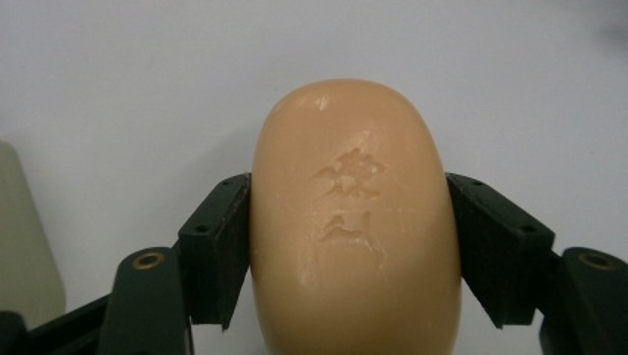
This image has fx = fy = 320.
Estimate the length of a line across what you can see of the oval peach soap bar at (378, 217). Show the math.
True size: about 5.3 cm
Edges: (251, 217), (452, 217)
Size in the image = 452 - 251 = 201 px
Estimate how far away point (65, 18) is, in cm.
21.3
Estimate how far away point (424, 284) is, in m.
0.074
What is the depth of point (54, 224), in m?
0.155
